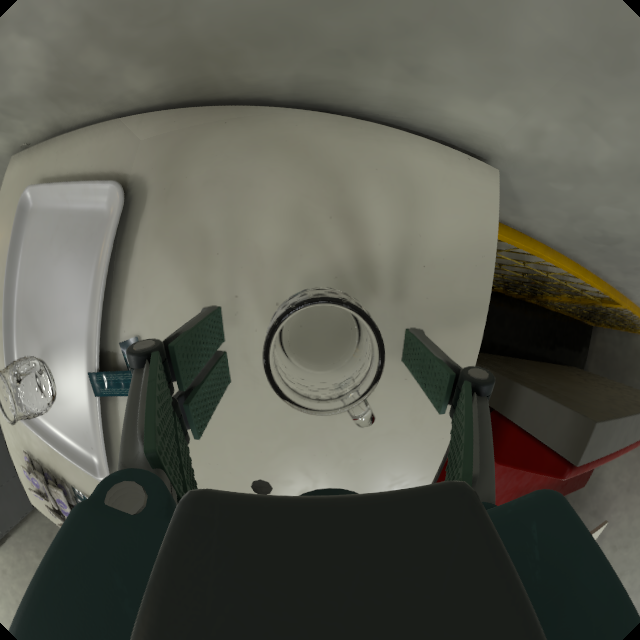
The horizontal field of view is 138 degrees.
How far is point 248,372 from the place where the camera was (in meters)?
0.228

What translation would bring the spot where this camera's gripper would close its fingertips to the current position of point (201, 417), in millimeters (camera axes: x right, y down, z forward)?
(-65, 34, -38)

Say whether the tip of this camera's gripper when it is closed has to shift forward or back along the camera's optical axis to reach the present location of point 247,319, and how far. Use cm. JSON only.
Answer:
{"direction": "forward", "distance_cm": 4.9}

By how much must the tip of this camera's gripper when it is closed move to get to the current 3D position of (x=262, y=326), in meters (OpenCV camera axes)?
(-0.046, -0.017, 0.050)

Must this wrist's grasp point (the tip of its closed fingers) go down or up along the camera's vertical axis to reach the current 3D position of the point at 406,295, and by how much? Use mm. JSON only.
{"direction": "up", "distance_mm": 44}

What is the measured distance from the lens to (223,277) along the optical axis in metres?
0.218

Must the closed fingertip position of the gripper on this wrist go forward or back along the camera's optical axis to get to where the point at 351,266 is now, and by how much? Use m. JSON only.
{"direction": "forward", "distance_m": 0.046}

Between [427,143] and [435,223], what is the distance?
0.087 m

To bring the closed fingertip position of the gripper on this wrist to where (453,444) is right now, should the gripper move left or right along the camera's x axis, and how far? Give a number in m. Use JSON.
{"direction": "right", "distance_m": 0.059}

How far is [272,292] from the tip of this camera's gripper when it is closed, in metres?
0.075

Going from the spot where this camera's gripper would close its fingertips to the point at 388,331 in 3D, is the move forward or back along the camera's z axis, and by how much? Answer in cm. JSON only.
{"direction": "forward", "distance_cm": 5.4}

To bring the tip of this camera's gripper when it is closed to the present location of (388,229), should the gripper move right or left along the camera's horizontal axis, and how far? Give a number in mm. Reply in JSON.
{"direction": "right", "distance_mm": 63}

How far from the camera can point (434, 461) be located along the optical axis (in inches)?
9.68

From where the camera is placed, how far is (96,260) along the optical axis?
208 mm

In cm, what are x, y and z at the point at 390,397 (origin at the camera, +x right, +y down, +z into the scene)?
(6.6, 7.2, 23.5)

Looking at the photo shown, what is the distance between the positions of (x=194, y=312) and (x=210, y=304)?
0.018 meters

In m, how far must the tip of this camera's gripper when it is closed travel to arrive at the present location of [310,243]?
0.097

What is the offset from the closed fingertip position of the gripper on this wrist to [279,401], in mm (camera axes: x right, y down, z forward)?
(-34, 52, 58)

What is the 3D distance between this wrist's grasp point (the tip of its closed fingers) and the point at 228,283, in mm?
103

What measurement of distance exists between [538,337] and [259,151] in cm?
154.7
